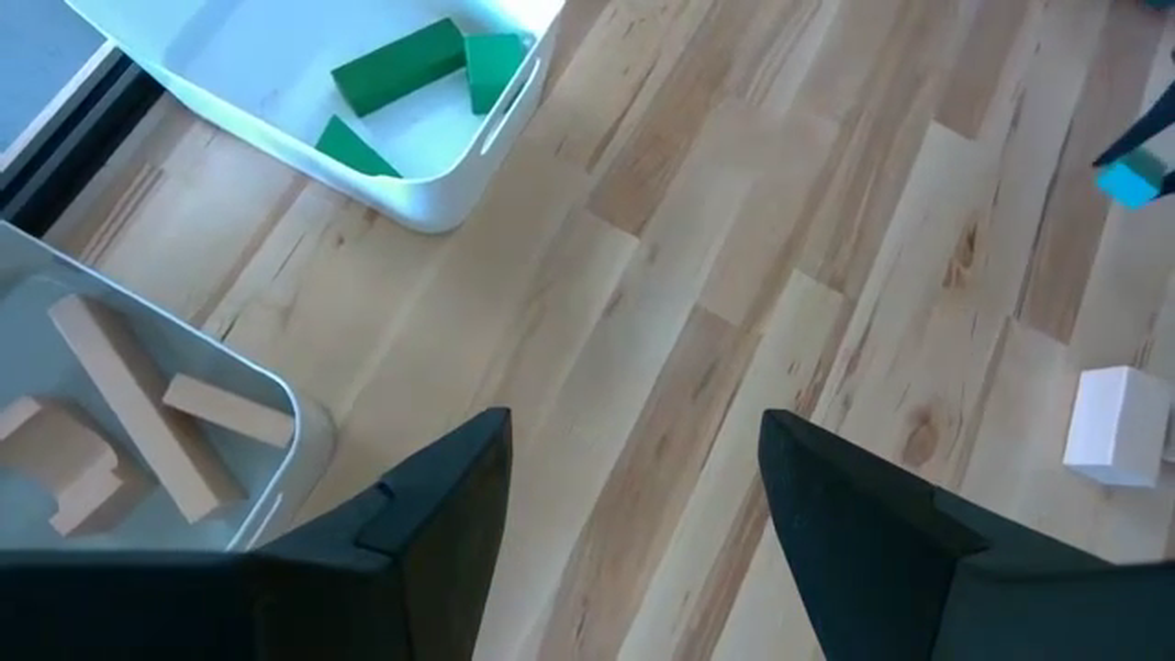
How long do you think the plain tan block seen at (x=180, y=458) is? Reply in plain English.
Tip to tip, the plain tan block seen at (x=180, y=458) measures about 4.7 inches.
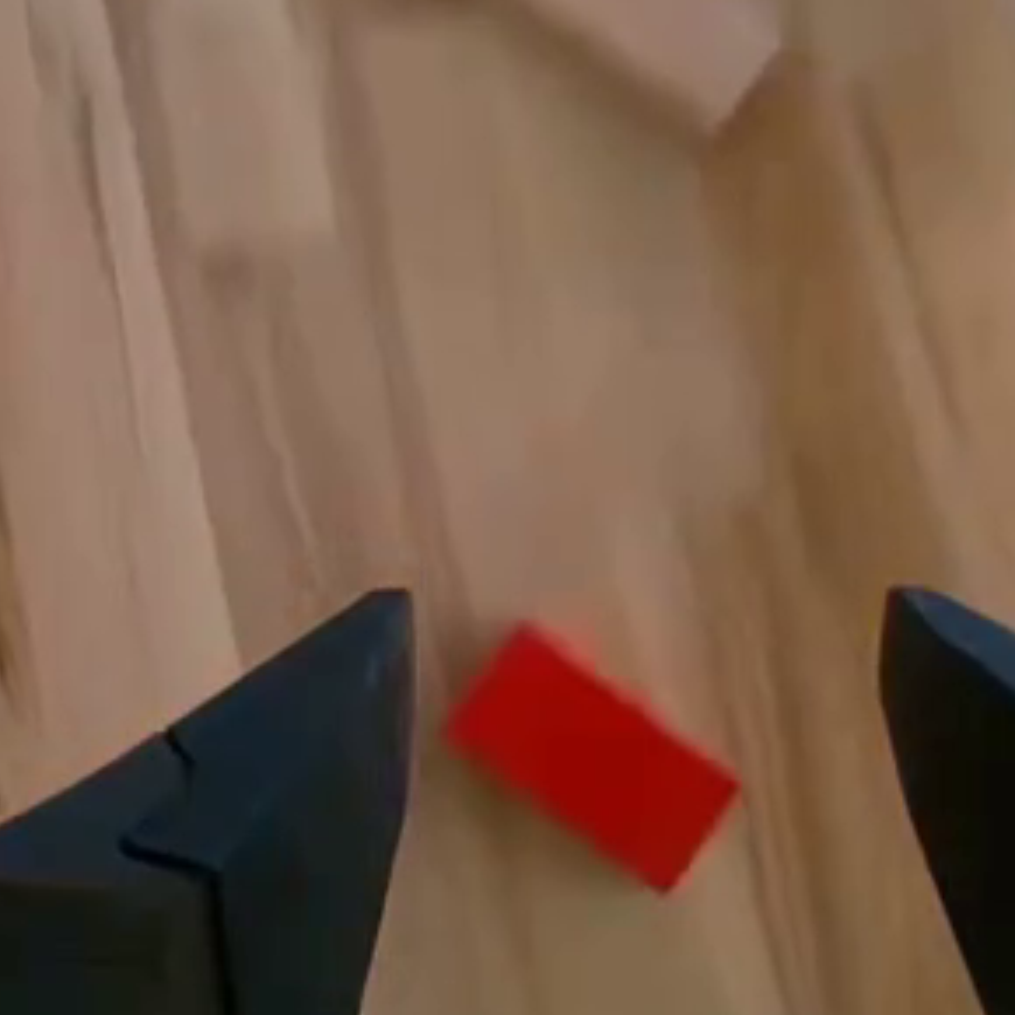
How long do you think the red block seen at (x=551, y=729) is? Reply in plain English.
Tip to tip, the red block seen at (x=551, y=729) measures about 2.3 inches.
